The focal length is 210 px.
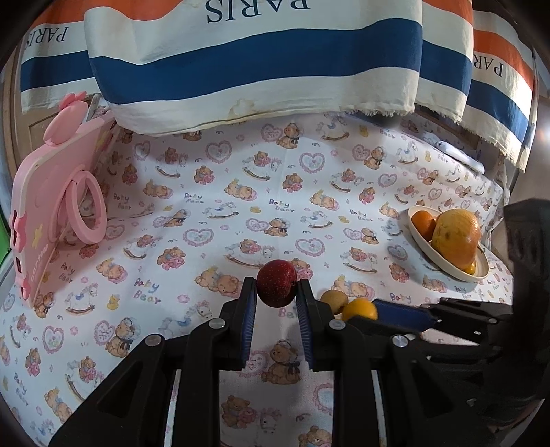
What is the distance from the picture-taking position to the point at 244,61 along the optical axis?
0.174 m

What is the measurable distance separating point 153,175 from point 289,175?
8.07 inches

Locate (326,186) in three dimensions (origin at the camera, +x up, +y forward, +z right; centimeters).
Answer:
(6.6, 31.7, 8.1)

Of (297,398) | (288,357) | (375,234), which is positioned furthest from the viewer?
(375,234)

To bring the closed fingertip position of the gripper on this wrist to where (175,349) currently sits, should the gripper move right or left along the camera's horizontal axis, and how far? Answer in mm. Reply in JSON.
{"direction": "left", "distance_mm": 38}

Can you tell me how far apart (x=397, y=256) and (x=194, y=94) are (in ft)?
1.062

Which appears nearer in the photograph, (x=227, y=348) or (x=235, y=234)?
(x=227, y=348)

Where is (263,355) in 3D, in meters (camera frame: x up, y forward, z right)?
(-0.094, 0.137, -0.008)

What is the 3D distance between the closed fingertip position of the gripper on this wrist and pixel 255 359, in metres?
0.063

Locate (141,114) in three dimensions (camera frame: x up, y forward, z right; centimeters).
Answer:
(12.3, 16.8, -14.2)

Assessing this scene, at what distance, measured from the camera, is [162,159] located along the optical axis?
0.263 m

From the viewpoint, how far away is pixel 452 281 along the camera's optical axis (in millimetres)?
219

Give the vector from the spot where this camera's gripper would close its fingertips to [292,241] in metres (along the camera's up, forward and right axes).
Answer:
(0.020, 0.118, 0.022)

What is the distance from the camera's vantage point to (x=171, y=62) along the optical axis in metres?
0.162

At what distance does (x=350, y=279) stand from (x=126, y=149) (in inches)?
14.74

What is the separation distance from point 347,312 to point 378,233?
18.2 centimetres

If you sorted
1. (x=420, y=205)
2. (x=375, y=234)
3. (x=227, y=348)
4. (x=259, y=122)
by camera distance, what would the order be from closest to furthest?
(x=227, y=348), (x=259, y=122), (x=375, y=234), (x=420, y=205)

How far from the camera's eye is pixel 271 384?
119mm

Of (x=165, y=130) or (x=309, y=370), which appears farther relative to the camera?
(x=165, y=130)

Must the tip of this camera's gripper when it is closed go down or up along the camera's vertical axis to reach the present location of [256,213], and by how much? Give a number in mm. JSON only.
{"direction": "up", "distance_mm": 57}

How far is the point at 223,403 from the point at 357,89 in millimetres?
301

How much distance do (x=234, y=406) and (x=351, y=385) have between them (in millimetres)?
102

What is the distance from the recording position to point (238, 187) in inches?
12.16

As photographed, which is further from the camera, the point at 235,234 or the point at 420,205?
the point at 420,205

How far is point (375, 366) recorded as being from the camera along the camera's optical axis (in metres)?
0.062

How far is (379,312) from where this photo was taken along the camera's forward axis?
144mm

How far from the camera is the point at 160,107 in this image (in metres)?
0.174
